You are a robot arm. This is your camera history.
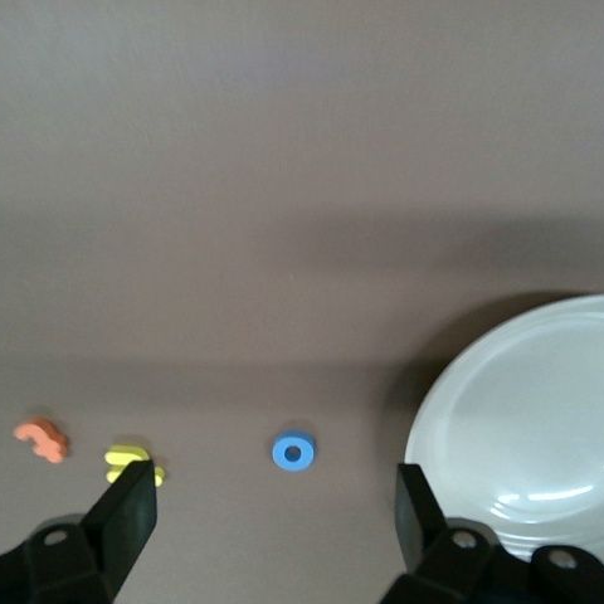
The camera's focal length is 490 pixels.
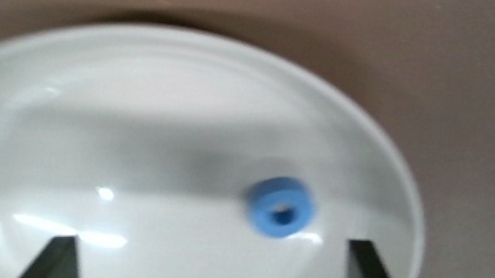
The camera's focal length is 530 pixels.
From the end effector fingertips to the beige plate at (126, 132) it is 5.6 cm.
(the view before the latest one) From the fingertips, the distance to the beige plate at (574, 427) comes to 21.4 cm.
